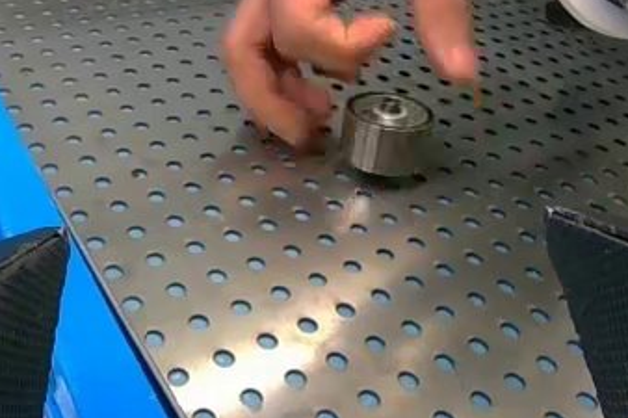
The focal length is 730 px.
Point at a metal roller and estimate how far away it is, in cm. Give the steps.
Pixel: (387, 127)
Endpoints: (342, 128), (430, 141)
Size in the image = sqrt((430 - 342)^2 + (141 - 128)^2) = 89 px
Actual size: about 4.0 cm
Depth = focal length * actual size / size in the image = 730 * 4.0 / 89 = 32.8 cm
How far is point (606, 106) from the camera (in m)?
0.419
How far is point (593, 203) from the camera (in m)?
0.337
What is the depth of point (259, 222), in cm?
29.5
